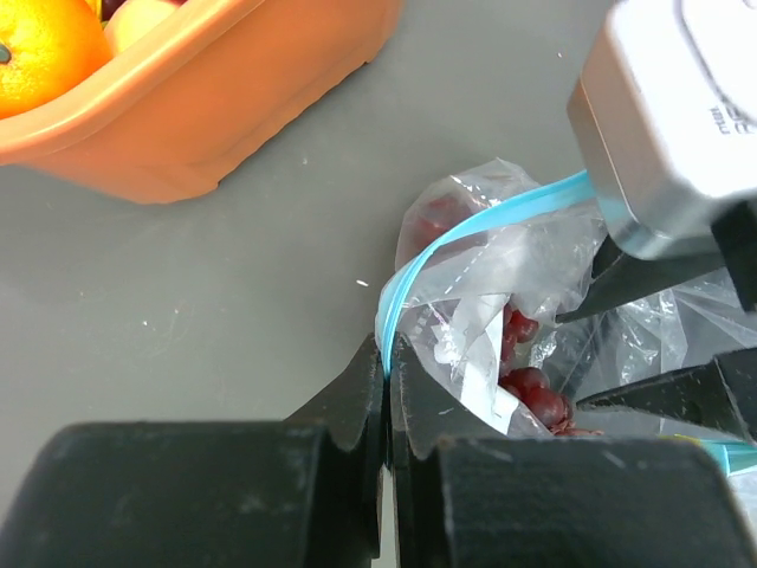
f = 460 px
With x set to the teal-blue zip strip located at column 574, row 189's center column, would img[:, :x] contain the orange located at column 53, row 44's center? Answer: yes
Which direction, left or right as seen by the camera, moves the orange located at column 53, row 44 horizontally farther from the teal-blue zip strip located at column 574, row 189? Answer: left
